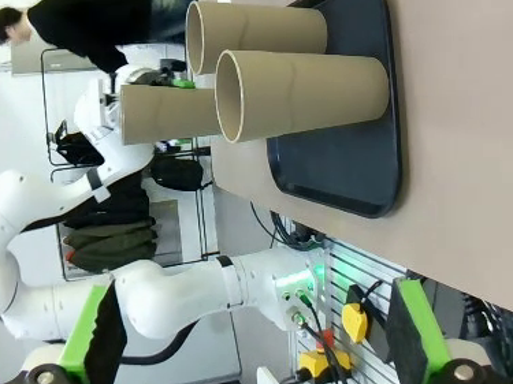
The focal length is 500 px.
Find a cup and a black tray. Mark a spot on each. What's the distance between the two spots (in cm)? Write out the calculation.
Cup: pixel (219, 26), depth ≈ 54.2 cm
Black tray: pixel (344, 167), depth ≈ 58.5 cm
Gap in the image plane ≈ 21.6 cm
Depth gap = 58.5 - 54.2 = 4.3 cm
Straight-line distance = sqrt(gap in the image plane^2 + depth gap^2) = sqrt(21.6^2 + 4.3^2) = 22.0 cm
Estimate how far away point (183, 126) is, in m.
0.70
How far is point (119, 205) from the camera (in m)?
3.93
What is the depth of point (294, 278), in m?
0.97
